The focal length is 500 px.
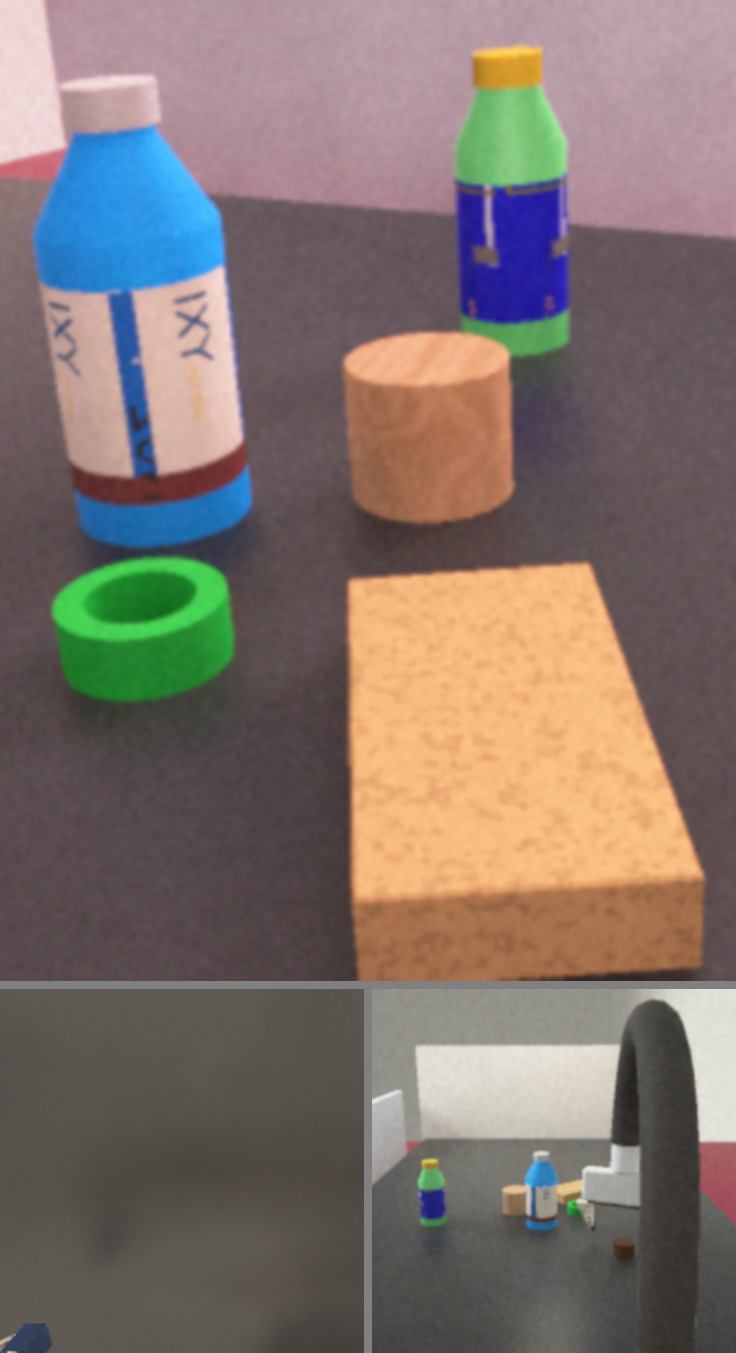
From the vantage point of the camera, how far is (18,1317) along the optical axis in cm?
16.4

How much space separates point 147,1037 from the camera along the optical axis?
0.397 feet

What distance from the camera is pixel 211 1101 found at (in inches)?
4.83

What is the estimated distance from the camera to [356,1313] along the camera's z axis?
0.441ft

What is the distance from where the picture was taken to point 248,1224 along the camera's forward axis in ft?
0.435
